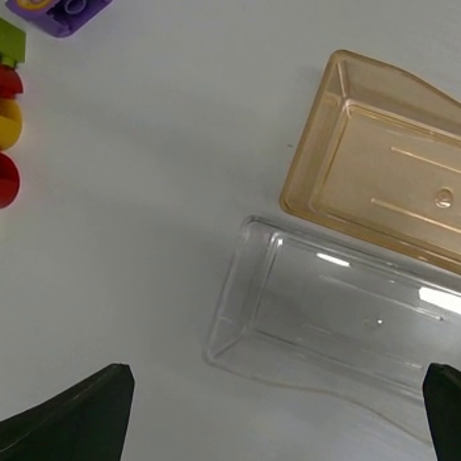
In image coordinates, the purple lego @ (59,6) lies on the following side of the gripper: left.
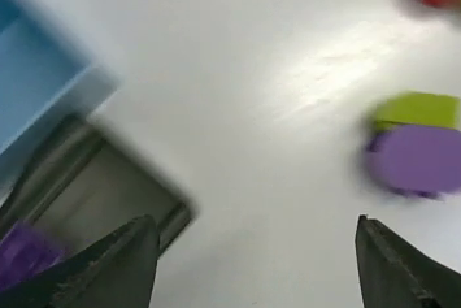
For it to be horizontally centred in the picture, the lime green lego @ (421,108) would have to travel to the left.
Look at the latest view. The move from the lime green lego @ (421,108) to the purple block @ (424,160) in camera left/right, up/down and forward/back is 0.1 cm right, 3.0 cm down and 0.0 cm back.
